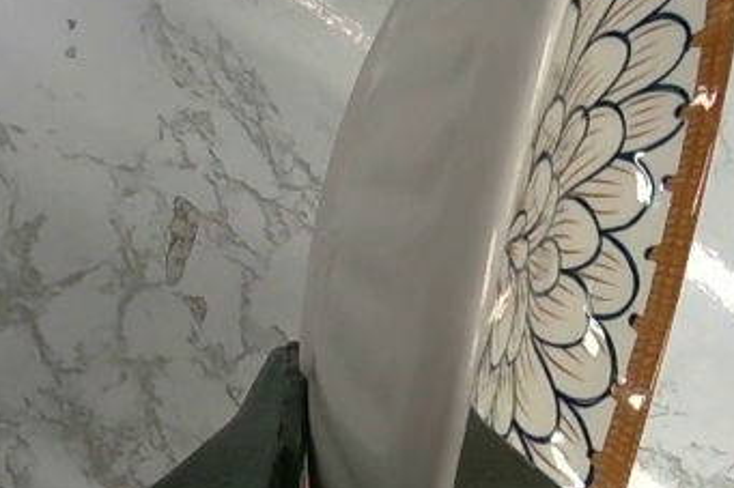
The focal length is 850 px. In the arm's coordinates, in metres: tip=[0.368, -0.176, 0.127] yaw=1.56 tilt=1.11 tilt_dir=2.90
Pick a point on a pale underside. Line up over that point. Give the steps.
Pale underside: at (427, 239)
Where the gripper would land: (204, 390)
Error right in the image ~ -0.025 m, ignoring height (the point only appears right of the landing spot because of the viewpoint)
Error up in the image ~ 0.008 m
Image right, in the arm's axes = (cos(yaw), sin(yaw)) = (cos(1.56), sin(1.56)) = (0.011, 1.000)
Image up, in the arm's axes = (-sin(yaw), cos(yaw)) = (-1.000, 0.011)
Move = error right * image right + error up * image up = -0.025 * (0.011, 1.000) + 0.008 * (-1.000, 0.011) = (-0.008, -0.025) m
Goal = tip + move = (0.368, -0.176) + (-0.008, -0.025) = (0.360, -0.201) m
Length of the move = sqrt((-0.008)**2 + (-0.025)**2) = 0.026 m
Lined up before the move (within 0.02 m)? 0.026 >= 0.02, so no
